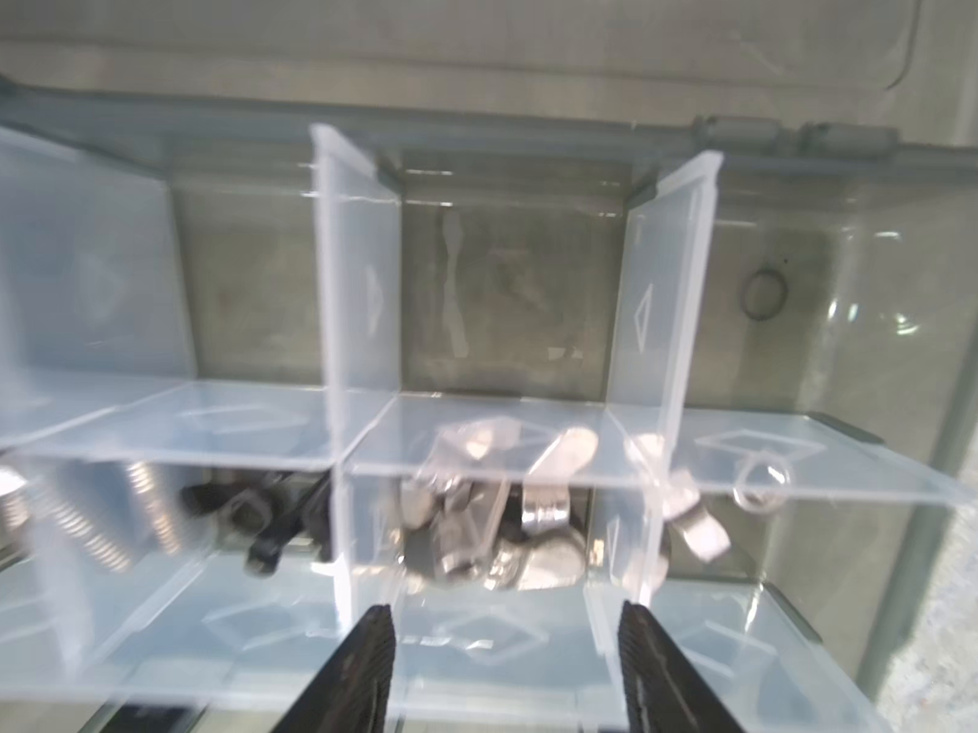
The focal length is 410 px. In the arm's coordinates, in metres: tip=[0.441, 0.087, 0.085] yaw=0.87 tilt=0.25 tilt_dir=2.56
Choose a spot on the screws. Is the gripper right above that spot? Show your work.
Screws: at (79, 523)
Where the gripper would land: (504, 525)
Error right in the image ≈ -0.130 m
Error up in the image ≈ 0.007 m
Image right, in the arm's axes = (cos(yaw), sin(yaw)) = (cos(0.87), sin(0.87)) = (0.645, 0.764)
Image up, in the arm's axes = (-sin(yaw), cos(yaw)) = (-0.764, 0.645)
Move = error right · image right + error up · image up = -0.130 · (0.645, 0.764) + 0.007 · (-0.764, 0.645) = (-0.089, -0.095) m
Target = tip + move = (0.441, 0.087) + (-0.089, -0.095) = (0.352, -0.008) m
Length of the move = √((-0.089)² + (-0.095)²) = 0.130 m
Lined up (within 0.02 m)? 0.130 ≥ 0.02, so no
